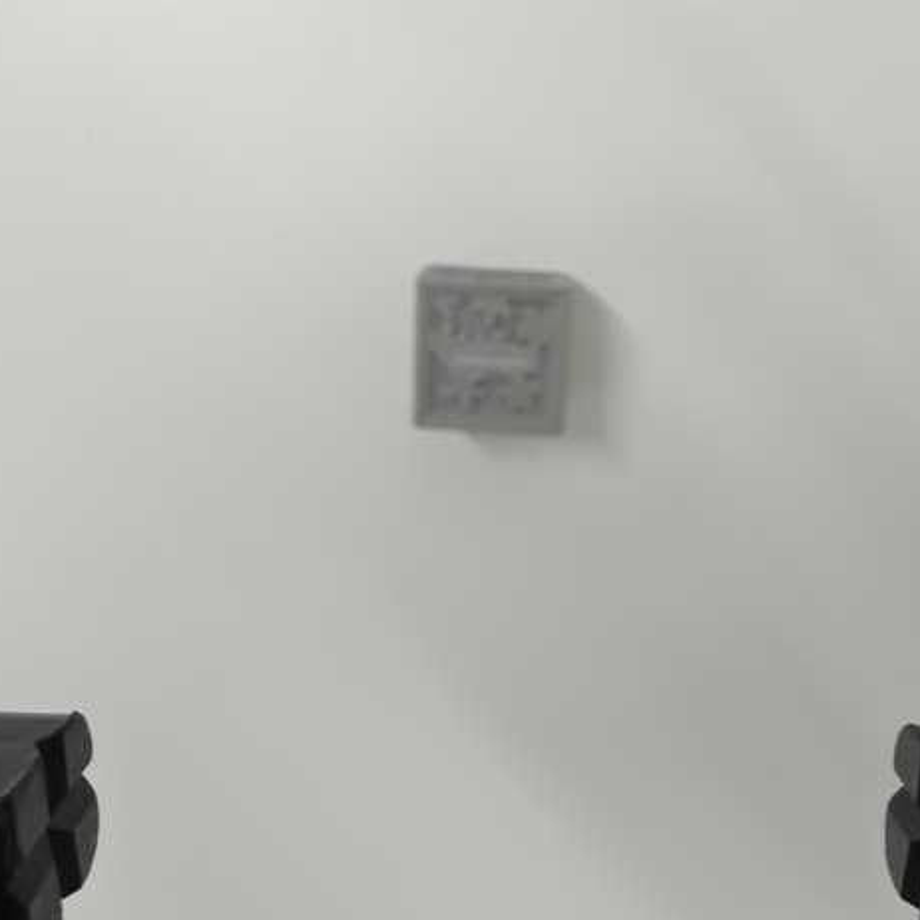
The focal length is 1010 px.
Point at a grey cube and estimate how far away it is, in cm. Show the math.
Pixel: (492, 327)
Edges: (489, 431), (498, 272)
Span in pixels = sqrt((498 - 489)^2 + (431 - 272)^2) = 159 px
True span ≈ 5.6 cm
Distance from the camera = focal length * true span / span in pixels = 1010 * 5.6 / 159 = 35.6 cm
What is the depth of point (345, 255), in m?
0.392
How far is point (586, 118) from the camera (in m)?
0.378
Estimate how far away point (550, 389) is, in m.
0.358
